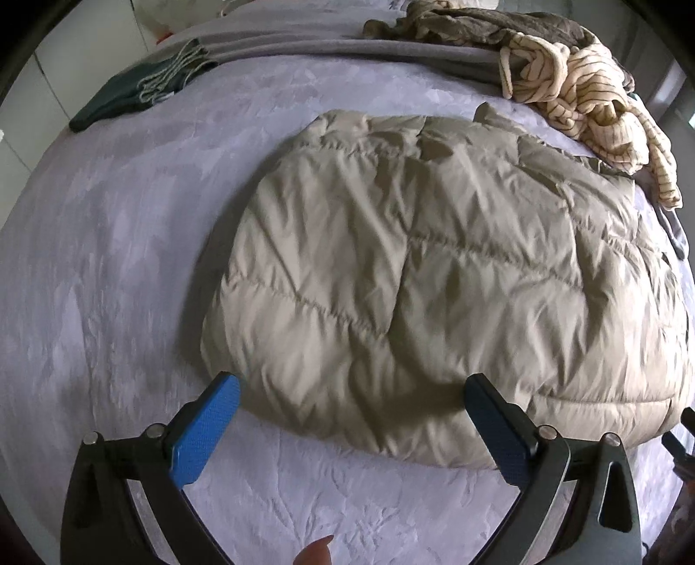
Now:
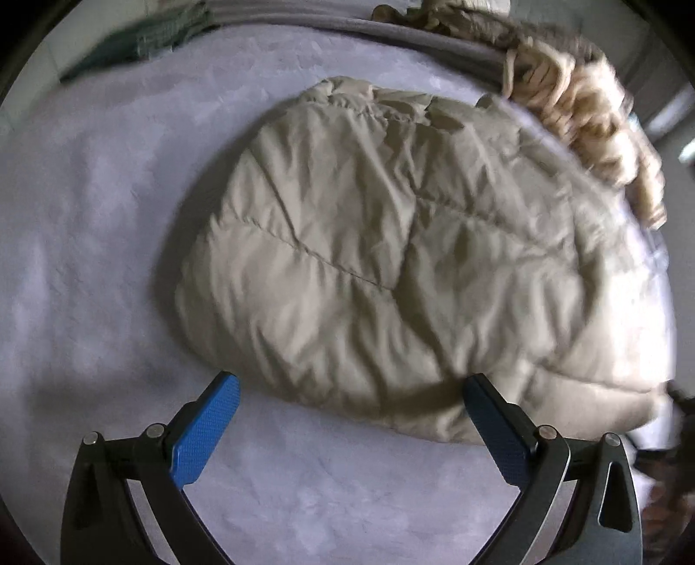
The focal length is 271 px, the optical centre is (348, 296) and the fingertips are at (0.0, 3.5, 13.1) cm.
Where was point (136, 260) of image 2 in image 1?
[162, 312]
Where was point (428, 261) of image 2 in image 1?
[419, 303]
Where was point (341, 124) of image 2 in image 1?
[331, 171]
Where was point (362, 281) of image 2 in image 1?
[358, 328]
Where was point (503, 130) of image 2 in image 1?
[500, 143]
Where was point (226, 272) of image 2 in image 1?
[237, 328]
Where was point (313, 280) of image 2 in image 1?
[314, 330]
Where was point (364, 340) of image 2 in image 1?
[360, 383]
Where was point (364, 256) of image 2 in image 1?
[359, 303]
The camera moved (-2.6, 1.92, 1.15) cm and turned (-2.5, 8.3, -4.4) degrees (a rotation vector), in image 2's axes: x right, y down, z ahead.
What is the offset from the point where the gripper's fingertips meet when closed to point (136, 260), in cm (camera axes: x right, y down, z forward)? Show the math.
Same point in image 1: (162, 312)
Lens distortion: too large to triangulate
Estimated depth: about 14.8 cm
Right of the camera: about -15.1 cm
Down from the camera: about -2.5 cm
Offset = (right, down, depth) - fingertips = (-15.1, -2.5, 14.8) - (0.0, 3.5, 13.1) = (-15.1, -6.0, 1.7) cm
Between the fingers? no
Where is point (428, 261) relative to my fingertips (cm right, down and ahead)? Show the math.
Same point in image 1: (419, 303)
Lens distortion: small
Corrected for the turn = (419, 303) rotated by (2.5, -8.3, 4.4) degrees = (378, 295)
Shift in x = 378 - 428 = -50 px
Pixels from centre = 378 - 348 = 30 px
Depth = (focal length * move right - pixels from centre * move ahead) / shift = (271 * (-2.6) - 30 * 1.15) / (-50) = (-704.6 - 34.5) / (-50) = -739.1 / (-50) = 14.8 cm
Right of the camera: about 4.5 cm
Down from the camera: about -2.0 cm
Offset = (right, down, depth) - fingertips = (4.5, -2.0, 14.8) - (0.0, 3.5, 13.1) = (4.5, -5.5, 1.7) cm
Between the fingers? no
